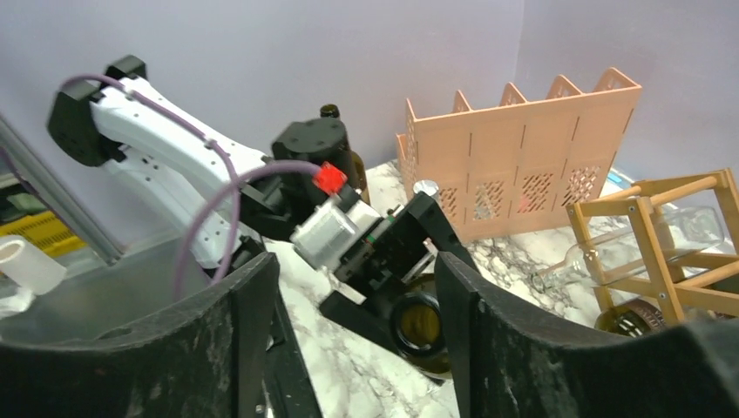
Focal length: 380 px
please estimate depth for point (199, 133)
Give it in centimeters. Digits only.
39.9
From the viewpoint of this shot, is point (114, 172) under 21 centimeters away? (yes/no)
No
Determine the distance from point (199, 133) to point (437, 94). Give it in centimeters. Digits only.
65.2
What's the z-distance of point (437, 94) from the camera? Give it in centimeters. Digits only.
91.6
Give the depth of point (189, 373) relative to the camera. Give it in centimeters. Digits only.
7.6
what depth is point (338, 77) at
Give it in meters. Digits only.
0.787
